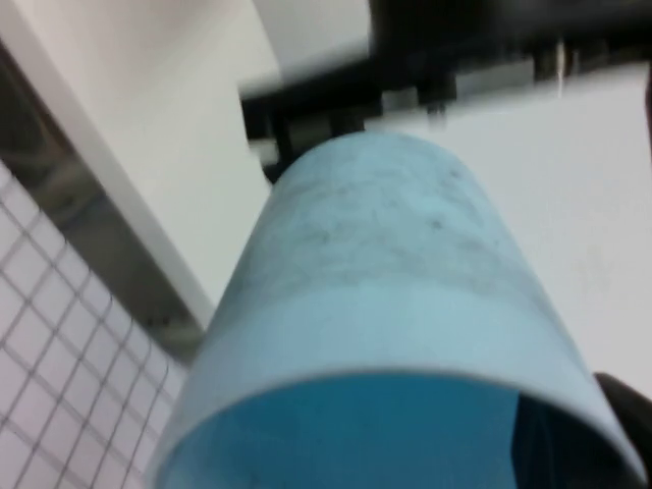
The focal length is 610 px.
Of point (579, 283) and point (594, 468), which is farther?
point (579, 283)

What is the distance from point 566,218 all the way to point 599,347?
16.3 cm

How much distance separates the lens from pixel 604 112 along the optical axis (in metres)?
0.68

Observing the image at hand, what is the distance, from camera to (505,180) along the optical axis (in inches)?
28.69

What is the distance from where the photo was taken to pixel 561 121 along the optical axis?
27.30 inches

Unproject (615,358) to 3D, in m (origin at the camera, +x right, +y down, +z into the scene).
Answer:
(0.354, 0.127, 0.739)

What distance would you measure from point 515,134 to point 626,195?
0.14 metres

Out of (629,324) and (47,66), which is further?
(629,324)

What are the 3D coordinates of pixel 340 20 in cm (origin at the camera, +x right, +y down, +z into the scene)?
(3.0, -29.9, 80.0)

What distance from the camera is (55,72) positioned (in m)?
0.55

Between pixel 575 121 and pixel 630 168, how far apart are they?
0.258 feet

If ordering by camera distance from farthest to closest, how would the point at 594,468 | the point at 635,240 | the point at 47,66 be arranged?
the point at 635,240 > the point at 47,66 > the point at 594,468

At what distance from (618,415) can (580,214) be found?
668 mm

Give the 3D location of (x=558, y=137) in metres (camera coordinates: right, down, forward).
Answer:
(0.271, -0.129, 0.699)

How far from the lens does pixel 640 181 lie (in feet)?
2.24

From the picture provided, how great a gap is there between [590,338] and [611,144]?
231 mm

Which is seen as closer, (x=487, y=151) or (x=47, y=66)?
(x=47, y=66)

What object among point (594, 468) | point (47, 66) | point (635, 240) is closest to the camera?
point (594, 468)

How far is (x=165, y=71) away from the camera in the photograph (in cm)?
67.5

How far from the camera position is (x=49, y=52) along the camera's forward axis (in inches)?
21.31

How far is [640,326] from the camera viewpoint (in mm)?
720

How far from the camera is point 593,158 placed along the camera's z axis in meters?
0.69
